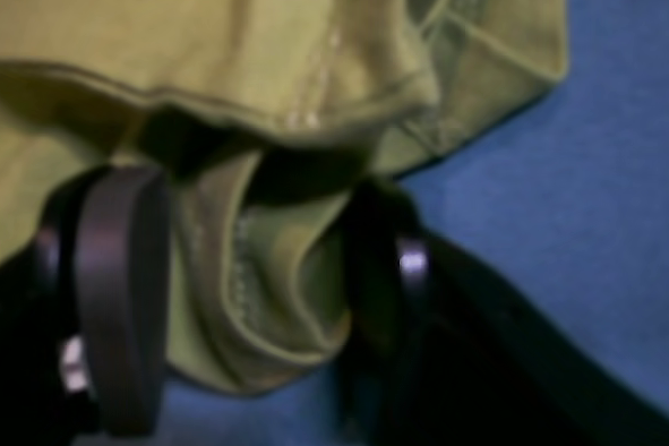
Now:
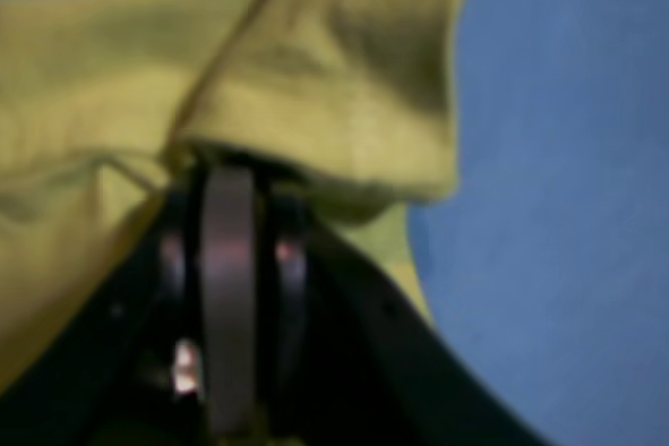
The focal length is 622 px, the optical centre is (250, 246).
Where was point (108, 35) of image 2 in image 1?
out of view
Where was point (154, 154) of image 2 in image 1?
out of view
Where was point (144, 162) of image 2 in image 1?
out of view
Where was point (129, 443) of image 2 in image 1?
on the gripper
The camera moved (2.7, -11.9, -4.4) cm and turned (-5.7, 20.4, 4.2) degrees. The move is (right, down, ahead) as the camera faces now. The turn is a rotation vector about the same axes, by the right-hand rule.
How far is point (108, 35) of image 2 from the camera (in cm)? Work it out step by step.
Match in image 1: out of view, so can't triangulate
Depth ~ 12.2 cm
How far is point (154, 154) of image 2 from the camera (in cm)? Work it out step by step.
Match in image 1: out of view, so can't triangulate
Depth ~ 12.1 cm
